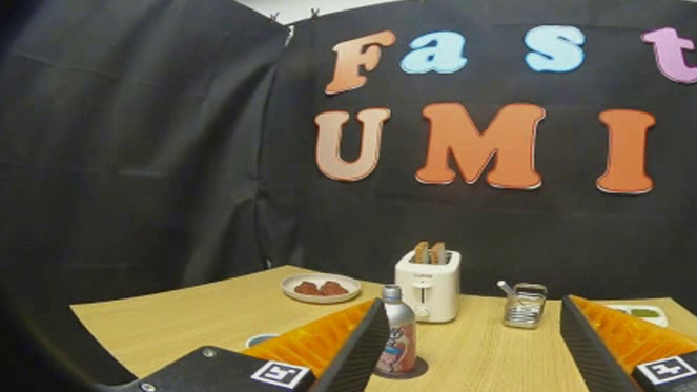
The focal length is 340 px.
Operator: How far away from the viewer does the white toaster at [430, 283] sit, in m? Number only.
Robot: 0.642
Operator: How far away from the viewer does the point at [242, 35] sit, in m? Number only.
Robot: 1.167
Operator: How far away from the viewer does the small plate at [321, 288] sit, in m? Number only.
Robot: 0.890
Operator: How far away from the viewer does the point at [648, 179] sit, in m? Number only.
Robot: 0.642
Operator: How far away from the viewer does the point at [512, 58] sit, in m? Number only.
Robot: 0.831
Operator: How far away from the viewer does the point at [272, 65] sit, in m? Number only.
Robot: 1.280
